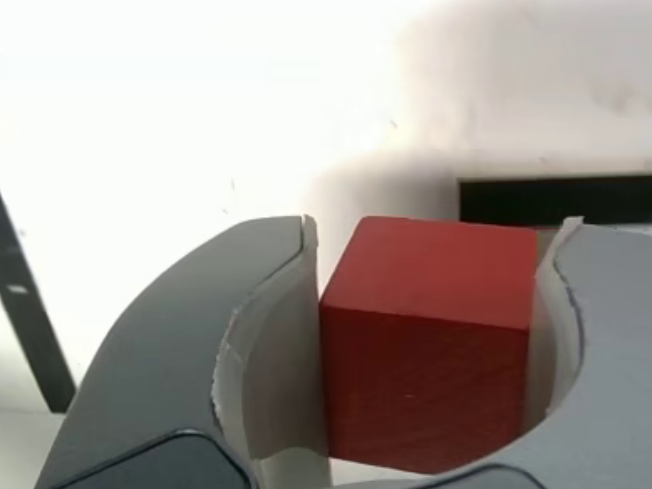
Give the range difference of the red cube near (426, 344) relative to point (535, 469). Report lengths in centimetres. Round it.
5 centimetres
distance camera point (242, 181)
Report lengths in centimetres. Round it.
23 centimetres
how far point (124, 260) from the red cube near (426, 344)
Report lengths in centimetres. Round it.
17 centimetres
Tell me: point (124, 260) or point (646, 171), which is nearer the camera?
point (646, 171)
Is point (372, 118) less than 8.5 centimetres out from the lens?
no
If I'm looking through this camera, how far away is point (25, 175) in centimetres? Round it.
24 centimetres
